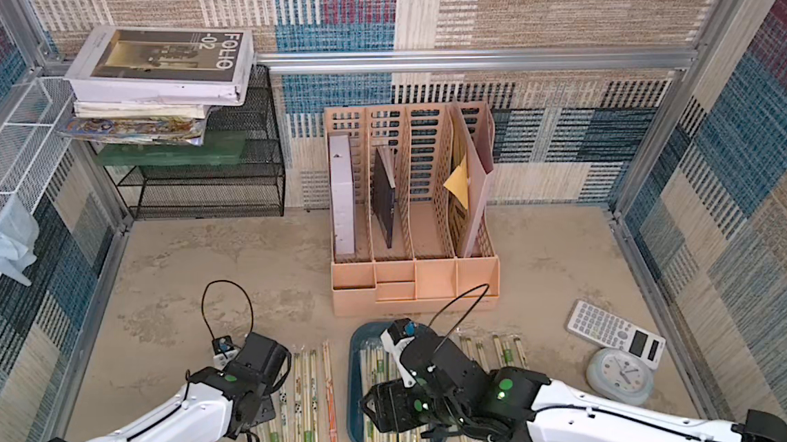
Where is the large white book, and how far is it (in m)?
(174, 65), 0.850 m
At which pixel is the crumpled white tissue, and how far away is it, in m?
(7, 248), 0.673 m
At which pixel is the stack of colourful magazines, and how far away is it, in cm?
(134, 123), 84.2 cm
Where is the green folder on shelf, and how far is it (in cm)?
(211, 153), 96.4 cm
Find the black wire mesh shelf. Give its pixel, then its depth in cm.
(255, 188), 122.1 cm
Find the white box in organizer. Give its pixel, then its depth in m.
(340, 151), 1.048 m
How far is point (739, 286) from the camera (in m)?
0.90
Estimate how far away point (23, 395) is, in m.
0.90
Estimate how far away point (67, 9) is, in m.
0.89
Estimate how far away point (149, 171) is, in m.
1.18
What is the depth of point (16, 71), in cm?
90.9
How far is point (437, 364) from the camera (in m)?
0.59
